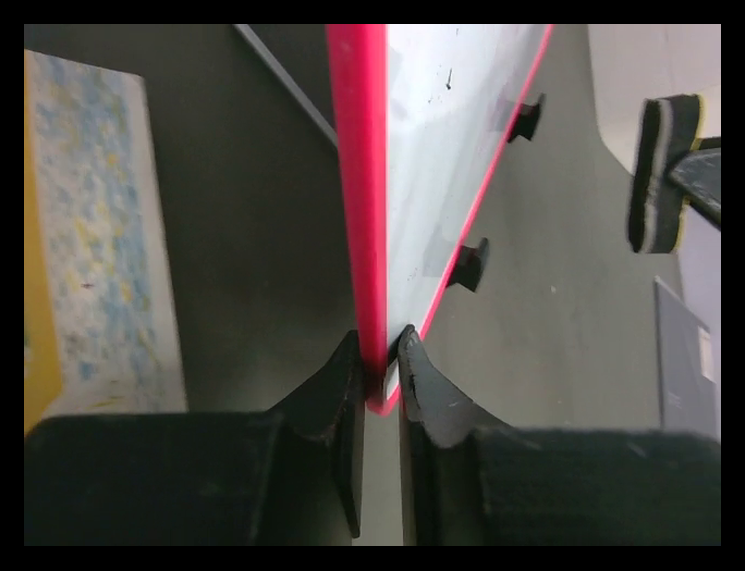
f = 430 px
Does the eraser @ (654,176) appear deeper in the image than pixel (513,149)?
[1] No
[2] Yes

1

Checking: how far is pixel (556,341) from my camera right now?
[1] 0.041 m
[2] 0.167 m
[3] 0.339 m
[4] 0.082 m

3

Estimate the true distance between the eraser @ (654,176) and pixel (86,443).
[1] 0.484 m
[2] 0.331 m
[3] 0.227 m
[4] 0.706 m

3

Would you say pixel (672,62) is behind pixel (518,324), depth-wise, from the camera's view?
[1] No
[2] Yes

2

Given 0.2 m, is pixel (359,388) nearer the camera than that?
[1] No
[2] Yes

2

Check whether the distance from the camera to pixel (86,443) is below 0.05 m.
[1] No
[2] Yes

2

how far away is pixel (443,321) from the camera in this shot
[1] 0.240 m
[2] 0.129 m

1

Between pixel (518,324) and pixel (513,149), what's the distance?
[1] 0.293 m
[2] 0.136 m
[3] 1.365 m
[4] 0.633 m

2

